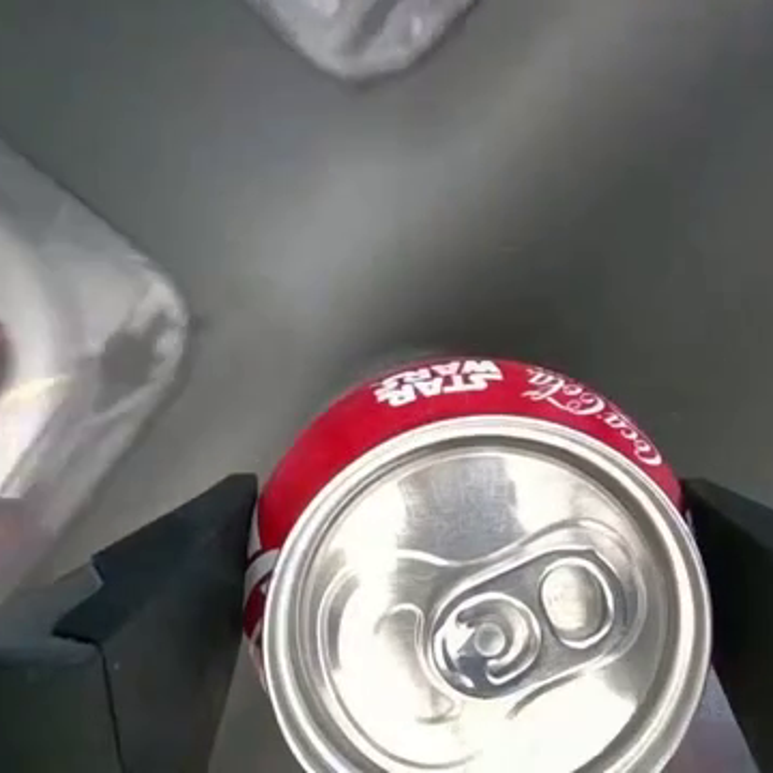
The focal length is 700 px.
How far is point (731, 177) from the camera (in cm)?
22.3
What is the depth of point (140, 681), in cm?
6.7
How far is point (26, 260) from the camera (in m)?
0.226
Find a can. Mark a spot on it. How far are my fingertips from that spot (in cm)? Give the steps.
Where the fingertips would meet: at (468, 514), depth ≈ 11.0 cm
Can: at (479, 613), depth ≈ 8.5 cm
Forward = object depth - fingertip depth = 8.5 - 11.0 = -2.5 cm
Right of the fingertips ≈ -0.1 cm
Down from the fingertips ≈ 0.8 cm
Distance = √(forward² + right² + down²) = √((-2.5)² + (-0.1)² + 0.8²) = 2.6 cm
